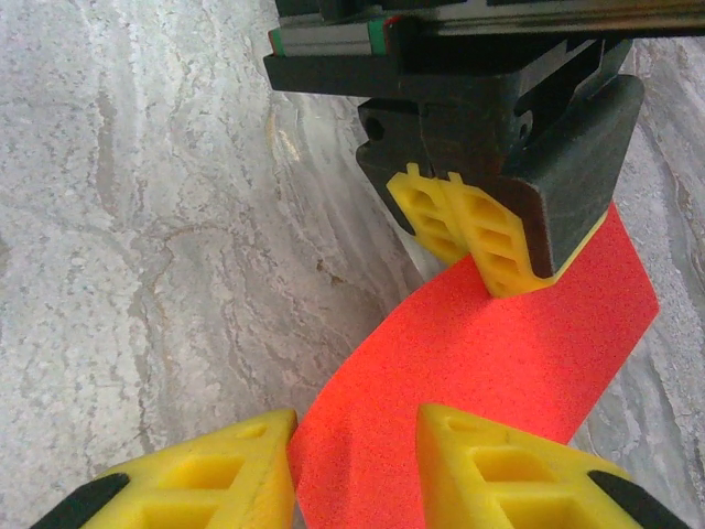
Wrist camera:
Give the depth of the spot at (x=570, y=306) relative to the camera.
Approximately 0.171 metres.

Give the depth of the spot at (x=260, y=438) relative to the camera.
Approximately 0.076 metres.

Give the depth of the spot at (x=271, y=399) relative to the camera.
Approximately 0.135 metres.

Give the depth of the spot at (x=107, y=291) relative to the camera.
Approximately 0.128 metres.

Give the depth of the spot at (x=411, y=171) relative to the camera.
Approximately 0.108 metres.

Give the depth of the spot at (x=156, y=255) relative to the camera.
Approximately 0.137 metres.

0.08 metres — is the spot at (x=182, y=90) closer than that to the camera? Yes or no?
No.

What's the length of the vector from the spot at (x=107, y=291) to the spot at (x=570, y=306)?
Around 0.166 metres.

